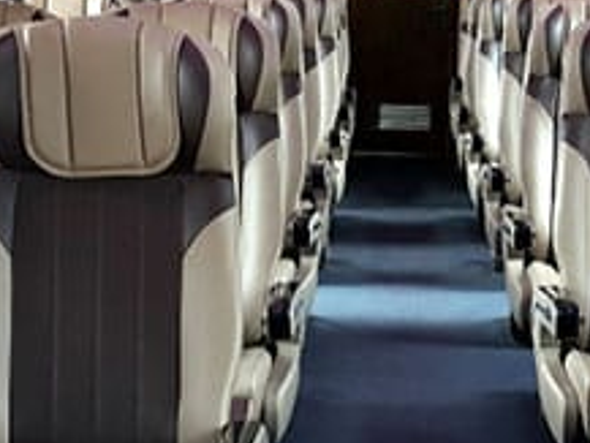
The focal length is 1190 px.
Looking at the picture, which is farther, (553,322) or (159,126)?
(553,322)

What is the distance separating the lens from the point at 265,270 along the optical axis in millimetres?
3372

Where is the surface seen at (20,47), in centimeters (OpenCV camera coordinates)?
(-51, -32, 232)

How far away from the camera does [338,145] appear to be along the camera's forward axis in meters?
6.56

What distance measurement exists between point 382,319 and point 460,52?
12.3 ft

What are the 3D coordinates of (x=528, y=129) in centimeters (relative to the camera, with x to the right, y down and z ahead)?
(85, -34, 425)

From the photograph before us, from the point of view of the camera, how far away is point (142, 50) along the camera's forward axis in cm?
231

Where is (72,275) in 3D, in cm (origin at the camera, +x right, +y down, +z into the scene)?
(-41, 10, 231)

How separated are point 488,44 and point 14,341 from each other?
452 centimetres

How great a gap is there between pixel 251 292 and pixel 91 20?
1114 millimetres

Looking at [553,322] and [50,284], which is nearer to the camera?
[50,284]

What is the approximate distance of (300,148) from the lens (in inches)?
180

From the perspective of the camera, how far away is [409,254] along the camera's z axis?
6345 millimetres

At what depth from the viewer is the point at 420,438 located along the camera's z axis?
153 inches

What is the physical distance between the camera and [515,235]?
3996 millimetres

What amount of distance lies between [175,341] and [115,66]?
1.73ft

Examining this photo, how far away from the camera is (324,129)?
5964 millimetres

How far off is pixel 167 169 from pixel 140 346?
1.12 feet

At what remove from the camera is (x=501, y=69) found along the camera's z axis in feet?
17.9

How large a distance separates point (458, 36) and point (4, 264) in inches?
305
